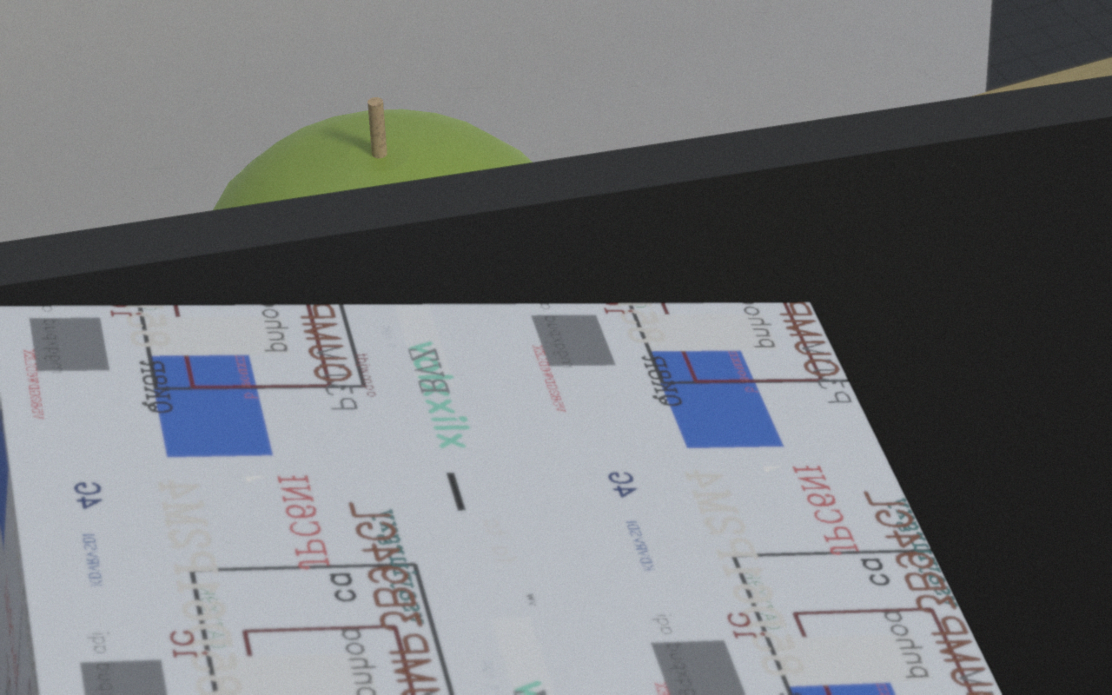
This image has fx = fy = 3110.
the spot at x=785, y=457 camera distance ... 13.0 inches
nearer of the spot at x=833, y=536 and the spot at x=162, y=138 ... The spot at x=833, y=536
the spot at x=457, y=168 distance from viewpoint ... 19.8 inches
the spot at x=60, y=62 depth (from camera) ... 24.6 inches
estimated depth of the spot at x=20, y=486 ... 12.1 inches
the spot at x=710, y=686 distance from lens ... 11.7 inches
